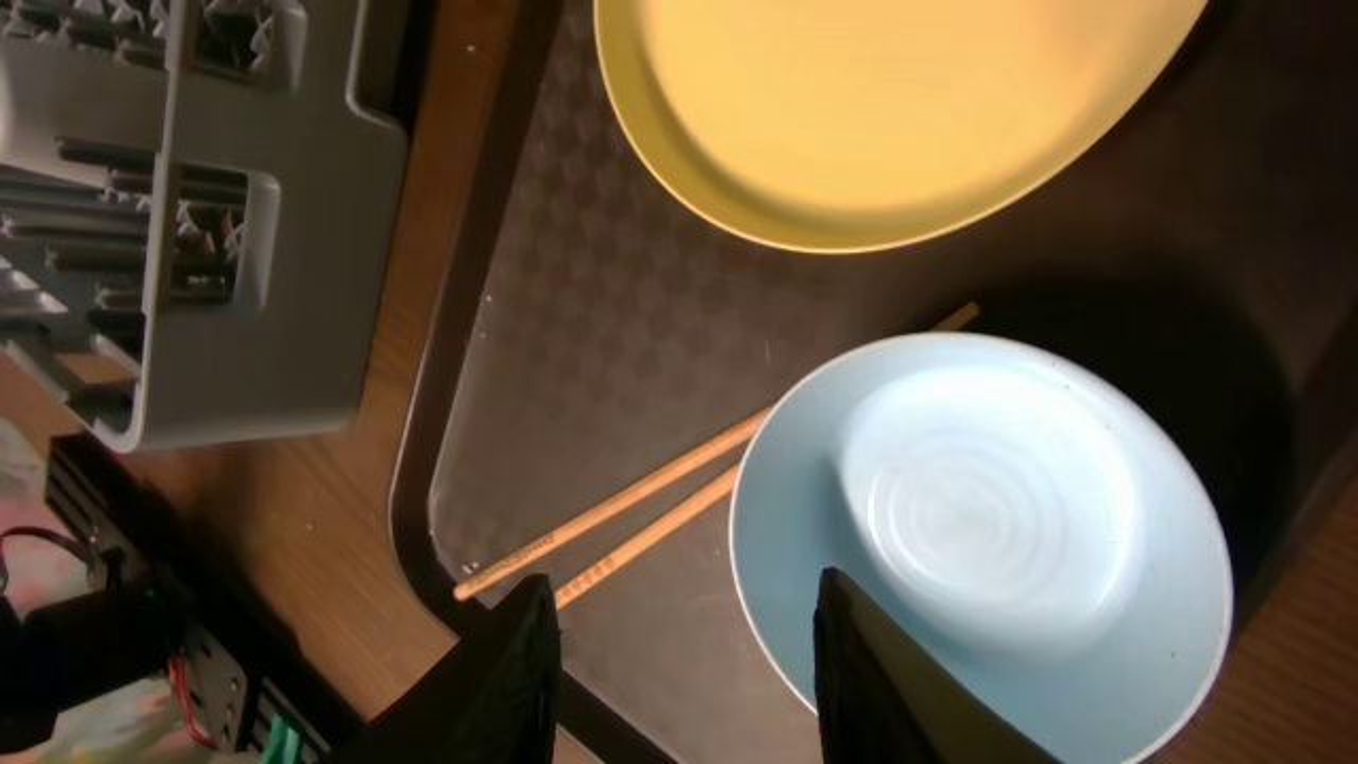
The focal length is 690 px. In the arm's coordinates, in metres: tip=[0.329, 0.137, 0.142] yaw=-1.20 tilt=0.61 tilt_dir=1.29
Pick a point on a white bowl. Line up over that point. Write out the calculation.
White bowl: at (960, 474)
Spot straight below the gripper: (894, 458)
Error right in the picture ≈ 0.020 m
Error up in the picture ≈ -0.004 m
Picture right, in the arm's axes = (cos(yaw), sin(yaw)) = (cos(-1.20), sin(-1.20)) = (0.362, -0.932)
Picture up, in the arm's axes = (-sin(yaw), cos(yaw)) = (0.932, 0.362)
Move = error right × picture right + error up × picture up = 0.020 × (0.362, -0.932) + (-0.004) × (0.932, 0.362) = (0.004, -0.020) m
Target = tip + move = (0.329, 0.137) + (0.004, -0.020) = (0.333, 0.117) m
Distance to move = √(0.004² + (-0.020)²) = 0.02040 m
Already lined up (within 0.02 m)? 0.02040 ≥ 0.02, so no
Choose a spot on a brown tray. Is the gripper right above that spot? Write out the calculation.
Brown tray: at (629, 327)
Spot straight below the gripper: (894, 458)
Error right in the picture ≈ -0.105 m
Error up in the picture ≈ 0.041 m
Picture right, in the arm's axes = (cos(yaw), sin(yaw)) = (cos(-1.20), sin(-1.20)) = (0.362, -0.932)
Picture up, in the arm's axes = (-sin(yaw), cos(yaw)) = (0.932, 0.362)
Move = error right × picture right + error up × picture up = -0.105 × (0.362, -0.932) + 0.041 × (0.932, 0.362) = (0.000, 0.113) m
Target = tip + move = (0.329, 0.137) + (0.000, 0.113) = (0.329, 0.250) m
Distance to move = √(0.000² + 0.113²) = 0.113 m
Lined up (within 0.02 m)? 0.113 ≥ 0.02, so no
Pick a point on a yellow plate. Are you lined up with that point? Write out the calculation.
Yellow plate: at (845, 124)
Spot straight below the gripper: (894, 458)
Error right in the picture ≈ -0.019 m
Error up in the picture ≈ 0.108 m
Picture right, in the arm's axes = (cos(yaw), sin(yaw)) = (cos(-1.20), sin(-1.20)) = (0.362, -0.932)
Picture up, in the arm's axes = (-sin(yaw), cos(yaw)) = (0.932, 0.362)
Move = error right × picture right + error up × picture up = -0.019 × (0.362, -0.932) + 0.108 × (0.932, 0.362) = (0.094, 0.057) m
Target = tip + move = (0.329, 0.137) + (0.094, 0.057) = (0.423, 0.194) m
Distance to move = √(0.094² + 0.057²) = 0.110 m
Lined up (within 0.02 m)? 0.110 ≥ 0.02, so no
